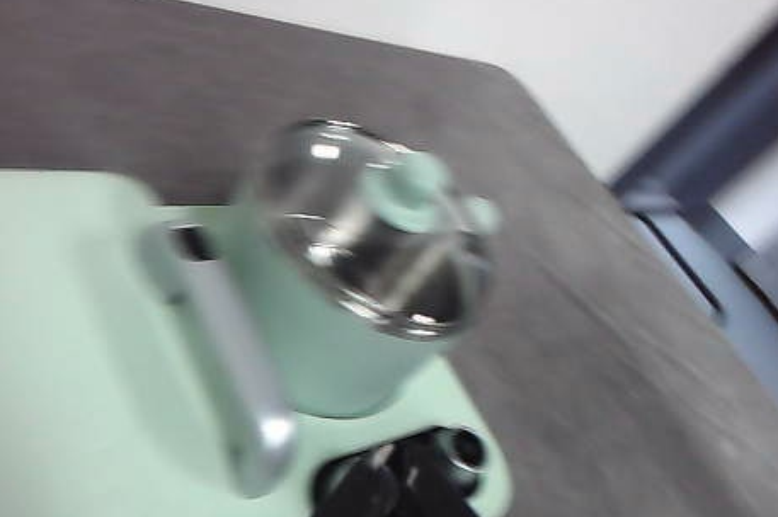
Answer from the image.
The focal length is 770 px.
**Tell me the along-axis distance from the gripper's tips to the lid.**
30.4 centimeters

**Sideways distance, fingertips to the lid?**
left: 1.5 centimeters

